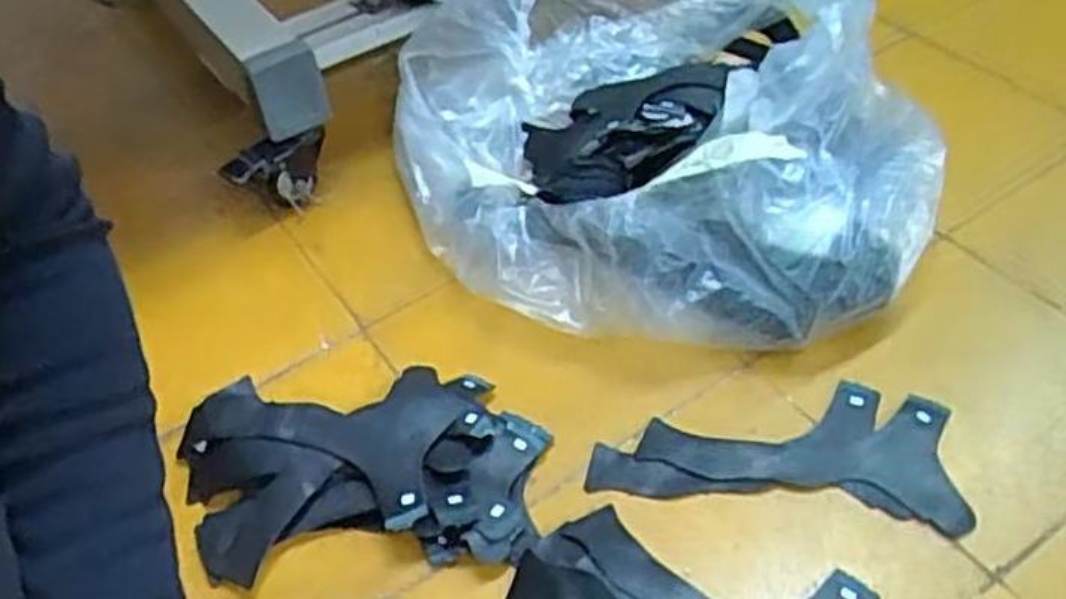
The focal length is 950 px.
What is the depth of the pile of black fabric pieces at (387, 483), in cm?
61.0
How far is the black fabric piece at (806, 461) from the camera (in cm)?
60.5
